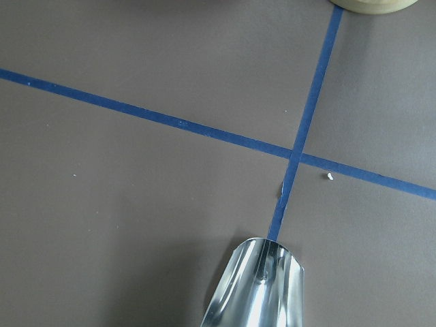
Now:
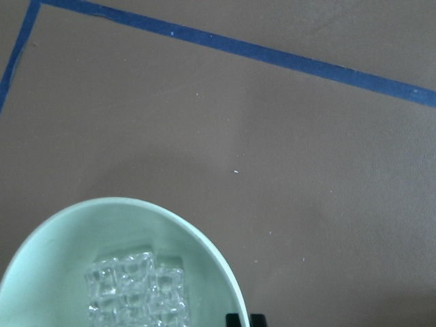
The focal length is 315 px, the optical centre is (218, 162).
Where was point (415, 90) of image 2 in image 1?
[180, 121]
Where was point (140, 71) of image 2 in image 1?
[9, 110]
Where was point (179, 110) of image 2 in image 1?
[36, 136]
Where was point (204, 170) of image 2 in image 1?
[54, 175]
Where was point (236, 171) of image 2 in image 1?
[74, 175]
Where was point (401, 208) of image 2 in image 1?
[173, 193]
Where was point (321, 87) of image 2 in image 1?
[126, 120]
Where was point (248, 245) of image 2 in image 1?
[84, 220]
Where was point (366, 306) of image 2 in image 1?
[153, 251]
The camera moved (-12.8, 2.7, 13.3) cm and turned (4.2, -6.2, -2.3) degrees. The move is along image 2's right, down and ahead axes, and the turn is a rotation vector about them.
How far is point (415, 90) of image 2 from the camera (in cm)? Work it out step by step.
In image 1: (180, 121)
Lens distortion: small
With the camera's turn undone = (180, 121) rotated by (-4.2, 6.2, 2.3) degrees = (216, 144)
Parallax in x = 216 - 415 = -199 px
Pixels from centre = 216 - 218 = -2 px
Depth = (focal length · move right - pixels from centre · move ahead) / parallax = (315 · (-12.8) - (-2) · 13.3) / (-199) = (-4032 - (-26.6)) / (-199) = -4005.4 / (-199) = 20.1 cm
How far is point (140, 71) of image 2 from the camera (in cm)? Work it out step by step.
In image 1: (9, 110)
Lens distortion: small
With the camera's turn undone = (9, 110) rotated by (-4.2, 6.2, 2.3) degrees = (58, 129)
Parallax in x = 58 - 140 = -82 px
Pixels from centre = 58 - 218 = -160 px
Depth = (focal length · move right - pixels from centre · move ahead) / parallax = (315 · (-12.8) - (-160) · 13.3) / (-82) = (-4032 - (-2128)) / (-82) = -1904 / (-82) = 23.2 cm
